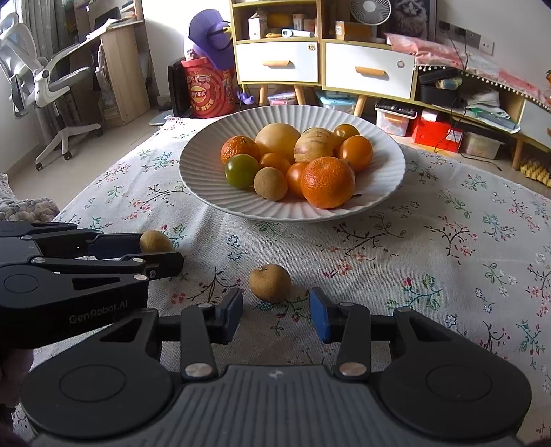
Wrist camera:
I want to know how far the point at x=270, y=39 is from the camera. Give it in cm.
87.5 centimeters.

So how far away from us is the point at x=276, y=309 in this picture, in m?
0.156 meters.

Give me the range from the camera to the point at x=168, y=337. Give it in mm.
81 millimeters.

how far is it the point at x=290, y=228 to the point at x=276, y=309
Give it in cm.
7.1 centimeters.

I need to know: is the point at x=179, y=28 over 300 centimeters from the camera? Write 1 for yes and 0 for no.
0

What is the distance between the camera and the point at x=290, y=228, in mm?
205 millimeters.

